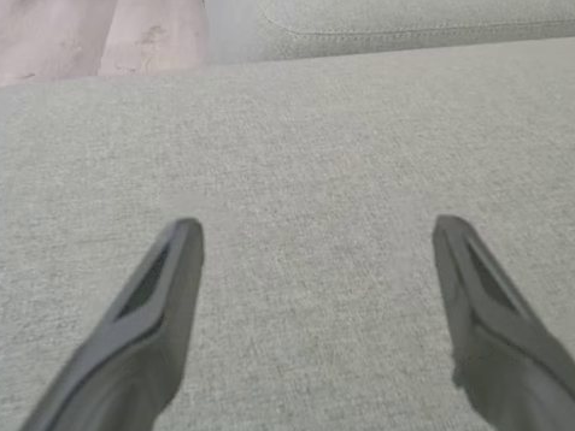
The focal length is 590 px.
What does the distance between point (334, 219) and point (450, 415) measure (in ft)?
0.29

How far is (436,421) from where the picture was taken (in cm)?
16.2

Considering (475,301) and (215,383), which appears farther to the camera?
(215,383)

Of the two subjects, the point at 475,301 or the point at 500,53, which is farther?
the point at 500,53

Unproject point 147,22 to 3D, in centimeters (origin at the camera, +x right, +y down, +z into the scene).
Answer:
(-38.6, -53.7, 162.1)

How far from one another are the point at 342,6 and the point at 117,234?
437 mm

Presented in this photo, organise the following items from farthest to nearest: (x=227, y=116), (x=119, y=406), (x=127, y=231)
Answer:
(x=227, y=116) → (x=127, y=231) → (x=119, y=406)

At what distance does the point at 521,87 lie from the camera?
328mm

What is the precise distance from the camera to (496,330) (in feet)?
0.26

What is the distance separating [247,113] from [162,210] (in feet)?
0.31

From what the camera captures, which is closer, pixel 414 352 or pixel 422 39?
pixel 414 352

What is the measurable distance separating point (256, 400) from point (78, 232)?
0.10 m

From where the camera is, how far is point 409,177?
9.89 inches

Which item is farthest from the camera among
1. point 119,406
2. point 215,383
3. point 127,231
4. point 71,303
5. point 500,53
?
point 500,53

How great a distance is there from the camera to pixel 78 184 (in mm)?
257

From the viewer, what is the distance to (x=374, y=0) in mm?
589

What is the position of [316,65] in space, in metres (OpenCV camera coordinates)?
(0.019, -0.097, 0.375)

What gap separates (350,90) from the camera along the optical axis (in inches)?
13.13

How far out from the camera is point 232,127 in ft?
0.97

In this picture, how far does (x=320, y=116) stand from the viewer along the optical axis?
30.5 centimetres

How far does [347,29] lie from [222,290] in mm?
424

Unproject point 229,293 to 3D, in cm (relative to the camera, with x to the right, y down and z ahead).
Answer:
(-1.9, 2.6, 20.2)

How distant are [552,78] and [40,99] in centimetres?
30.7
